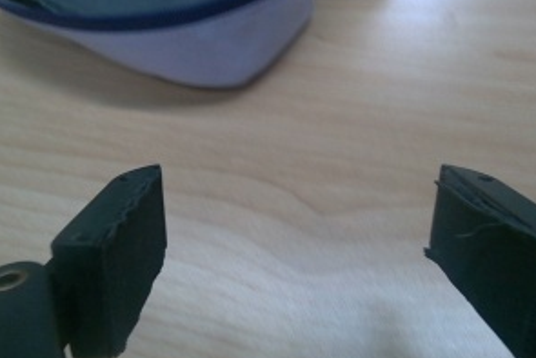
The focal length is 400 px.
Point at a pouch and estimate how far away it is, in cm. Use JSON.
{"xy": [191, 15], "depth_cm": 16.8}
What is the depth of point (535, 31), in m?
0.207
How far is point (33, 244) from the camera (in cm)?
15.9
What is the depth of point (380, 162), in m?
0.167
